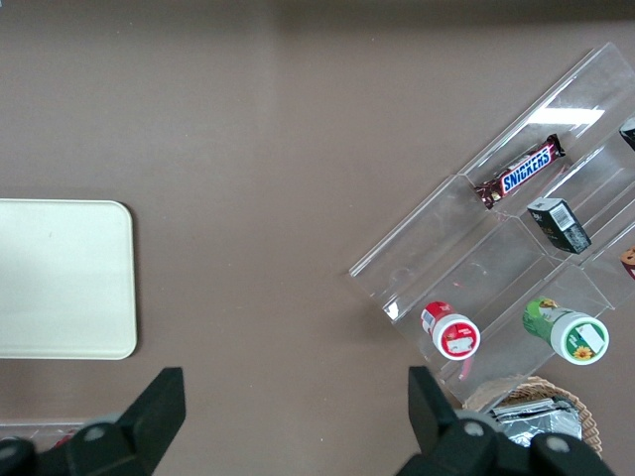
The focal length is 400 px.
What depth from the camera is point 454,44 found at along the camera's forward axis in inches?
23.07

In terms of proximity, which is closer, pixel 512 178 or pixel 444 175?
pixel 512 178

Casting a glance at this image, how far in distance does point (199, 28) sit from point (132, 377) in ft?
1.83

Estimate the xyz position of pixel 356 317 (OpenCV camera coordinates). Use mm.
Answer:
(53, 133, 632)

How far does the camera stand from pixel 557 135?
59.3 cm

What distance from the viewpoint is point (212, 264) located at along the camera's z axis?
62.4cm

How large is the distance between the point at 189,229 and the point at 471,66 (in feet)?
1.63

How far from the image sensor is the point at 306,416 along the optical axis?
655mm

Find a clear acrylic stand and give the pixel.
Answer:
(516, 249)

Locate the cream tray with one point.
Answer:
[60,279]

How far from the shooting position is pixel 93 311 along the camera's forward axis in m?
0.63

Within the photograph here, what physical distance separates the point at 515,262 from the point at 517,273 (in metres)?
0.02

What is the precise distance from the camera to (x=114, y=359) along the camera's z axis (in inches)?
25.36

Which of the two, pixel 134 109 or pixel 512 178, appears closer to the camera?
pixel 512 178

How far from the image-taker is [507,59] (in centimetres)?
58.9

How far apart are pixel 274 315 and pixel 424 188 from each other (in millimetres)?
311

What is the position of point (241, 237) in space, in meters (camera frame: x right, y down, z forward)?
(-0.129, 0.004, 0.619)

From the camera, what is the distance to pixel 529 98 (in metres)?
0.60

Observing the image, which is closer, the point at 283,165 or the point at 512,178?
the point at 512,178
